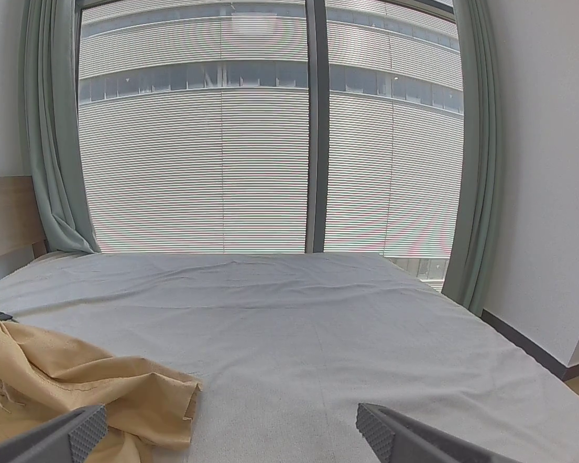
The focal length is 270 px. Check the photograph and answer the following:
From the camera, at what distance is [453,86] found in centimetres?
156.0

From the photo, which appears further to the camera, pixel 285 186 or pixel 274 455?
pixel 285 186

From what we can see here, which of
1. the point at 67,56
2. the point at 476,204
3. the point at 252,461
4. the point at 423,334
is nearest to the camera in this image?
the point at 252,461

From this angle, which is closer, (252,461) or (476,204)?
(252,461)

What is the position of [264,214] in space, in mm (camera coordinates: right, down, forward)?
(-142, -99, 1566)

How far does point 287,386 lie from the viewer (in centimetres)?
45.3

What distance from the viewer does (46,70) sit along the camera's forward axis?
1.003 metres

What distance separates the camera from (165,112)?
4.429ft

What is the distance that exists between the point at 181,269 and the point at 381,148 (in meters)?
1.256

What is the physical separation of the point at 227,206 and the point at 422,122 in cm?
125.6

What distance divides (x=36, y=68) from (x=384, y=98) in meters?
1.959

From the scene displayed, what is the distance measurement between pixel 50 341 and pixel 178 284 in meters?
0.621

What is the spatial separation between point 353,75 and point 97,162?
4.973 feet

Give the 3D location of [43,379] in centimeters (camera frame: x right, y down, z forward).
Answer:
(-33.6, 20.1, 23.9)

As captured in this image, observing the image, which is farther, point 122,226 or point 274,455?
point 122,226

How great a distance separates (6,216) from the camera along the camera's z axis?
90.1cm

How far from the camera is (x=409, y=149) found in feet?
5.134

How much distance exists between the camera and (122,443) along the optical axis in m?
0.254

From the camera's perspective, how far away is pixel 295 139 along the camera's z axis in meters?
1.550

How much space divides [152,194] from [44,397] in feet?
4.348

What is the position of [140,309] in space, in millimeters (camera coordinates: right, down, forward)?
(-439, 227, 702)

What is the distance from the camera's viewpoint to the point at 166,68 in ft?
4.325

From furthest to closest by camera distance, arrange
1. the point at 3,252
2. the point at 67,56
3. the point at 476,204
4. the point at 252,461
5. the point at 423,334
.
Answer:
the point at 476,204, the point at 67,56, the point at 3,252, the point at 423,334, the point at 252,461
